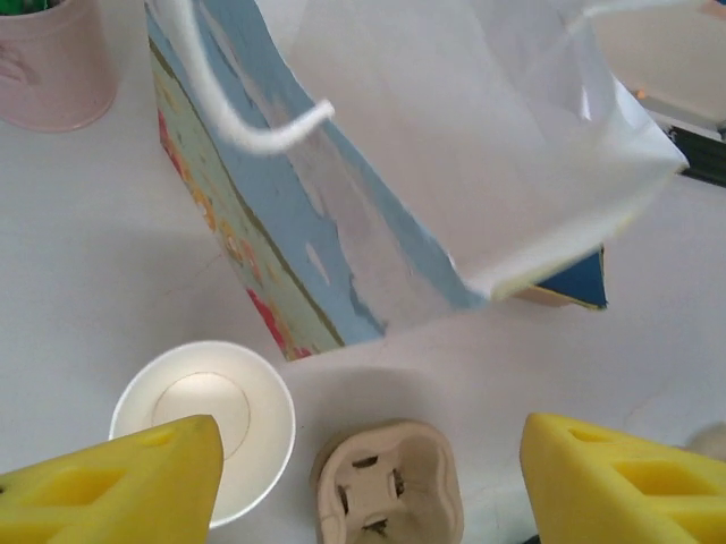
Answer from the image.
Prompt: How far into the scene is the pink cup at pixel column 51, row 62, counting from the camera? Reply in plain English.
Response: The photo places the pink cup at pixel column 51, row 62 at a depth of 27.3cm.

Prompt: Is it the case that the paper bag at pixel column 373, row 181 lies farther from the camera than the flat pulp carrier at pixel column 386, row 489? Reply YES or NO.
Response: NO

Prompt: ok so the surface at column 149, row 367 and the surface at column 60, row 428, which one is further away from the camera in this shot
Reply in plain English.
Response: Between the surface at column 149, row 367 and the surface at column 60, row 428, the object deeper in the scene is the surface at column 60, row 428.

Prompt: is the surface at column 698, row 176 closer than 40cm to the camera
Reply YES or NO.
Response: NO

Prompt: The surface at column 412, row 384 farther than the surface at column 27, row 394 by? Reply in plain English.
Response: The distance from the camera to the surface at column 412, row 384 exceeds that to the surface at column 27, row 394 by 10.2cm.

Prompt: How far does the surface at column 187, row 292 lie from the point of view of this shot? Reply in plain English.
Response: The surface at column 187, row 292 has a depth from the camera of 34.2cm.

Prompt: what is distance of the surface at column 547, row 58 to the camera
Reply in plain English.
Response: The surface at column 547, row 58 sits 19.5cm from the camera.

